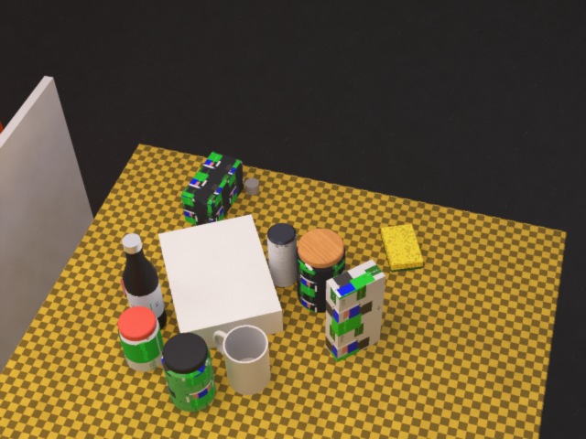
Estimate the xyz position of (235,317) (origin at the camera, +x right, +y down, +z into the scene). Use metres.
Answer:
(-0.100, 0.173, 1.552)

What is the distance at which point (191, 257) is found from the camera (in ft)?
5.393

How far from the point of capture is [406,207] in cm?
180.7

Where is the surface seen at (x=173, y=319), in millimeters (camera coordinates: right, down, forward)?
(-221, 185, 1634)

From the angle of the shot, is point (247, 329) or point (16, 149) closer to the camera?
point (247, 329)

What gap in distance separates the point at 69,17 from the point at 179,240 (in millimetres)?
2166

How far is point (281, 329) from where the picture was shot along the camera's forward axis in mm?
1606

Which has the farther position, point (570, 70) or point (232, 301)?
point (570, 70)

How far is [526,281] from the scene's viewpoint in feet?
5.500

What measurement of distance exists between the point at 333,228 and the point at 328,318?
303 millimetres

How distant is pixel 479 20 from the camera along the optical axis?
11.416ft

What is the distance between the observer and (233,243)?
5.459ft

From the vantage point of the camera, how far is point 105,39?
3.445 m

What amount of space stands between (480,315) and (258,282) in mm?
412

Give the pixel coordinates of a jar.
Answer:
(318, 266)

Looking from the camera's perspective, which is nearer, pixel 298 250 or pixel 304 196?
pixel 298 250

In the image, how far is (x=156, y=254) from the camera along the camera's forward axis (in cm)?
173.7

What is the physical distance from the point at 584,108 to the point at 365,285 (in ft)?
6.519
